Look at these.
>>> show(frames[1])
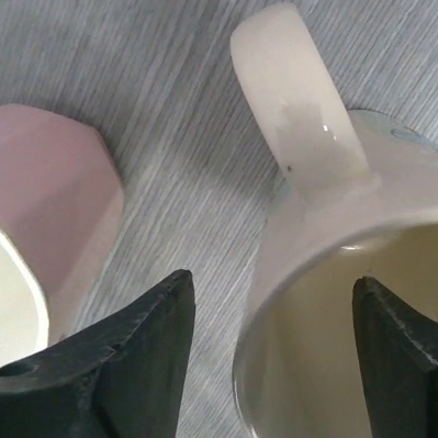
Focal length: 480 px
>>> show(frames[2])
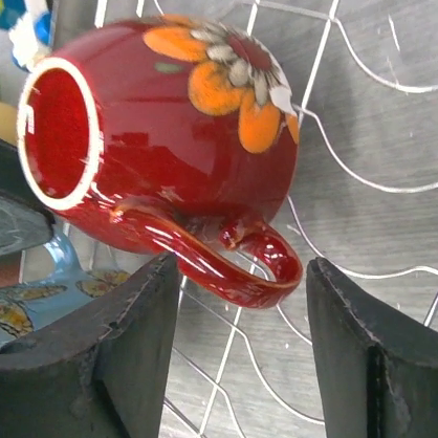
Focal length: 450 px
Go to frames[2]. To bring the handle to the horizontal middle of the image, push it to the right.
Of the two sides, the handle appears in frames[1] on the right.
